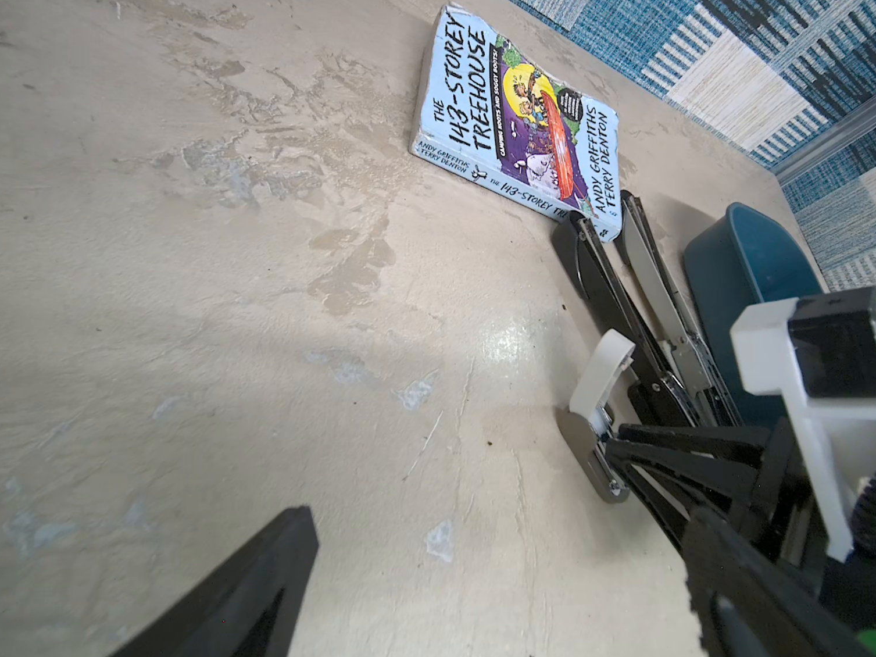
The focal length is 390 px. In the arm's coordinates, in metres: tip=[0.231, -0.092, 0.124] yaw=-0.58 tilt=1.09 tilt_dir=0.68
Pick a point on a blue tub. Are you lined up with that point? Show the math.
Blue tub: at (733, 272)
Spot straight below the gripper: (367, 547)
Error right in the image ≈ 0.295 m
Error up in the image ≈ 0.210 m
Image right, in the arm's axes = (cos(yaw), sin(yaw)) = (cos(-0.58), sin(-0.58)) = (0.836, -0.548)
Image up, in the arm's axes = (-sin(yaw), cos(yaw)) = (0.548, 0.836)
Move = error right × image right + error up × image up = 0.295 × (0.836, -0.548) + 0.210 × (0.548, 0.836) = (0.362, 0.014) m
New position = tip + move = (0.231, -0.092) + (0.362, 0.014) = (0.593, -0.078) m
Length of the move = √(0.362² + 0.014²) = 0.362 m
Lined up (within 0.02 m)? 0.362 ≥ 0.02, so no
